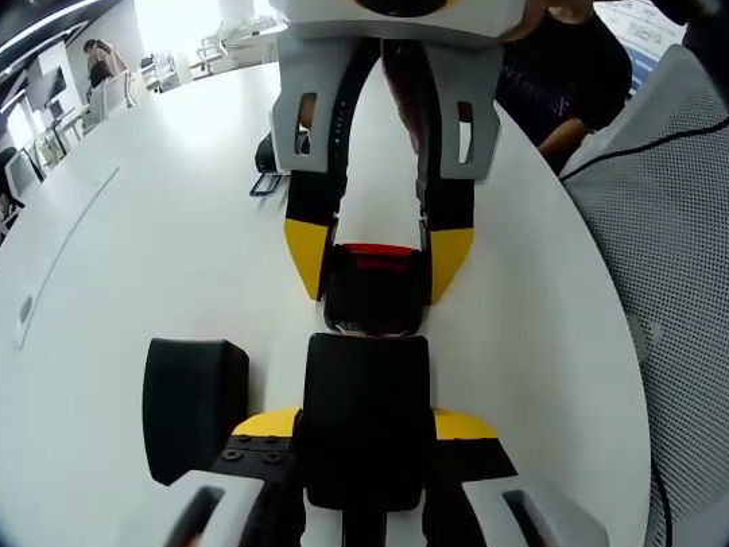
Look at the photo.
How far into the scene is the surface at (507,117), counting from the camera (centimetres)? A rough figure will do. 30 cm.
Tell me the distance from the camera to the surface at (187,244). Measure in centimetres. A rough figure will do. 18 cm.
Distance of the surface at (458,284) from camera < 10 cm? Return a boolean. False
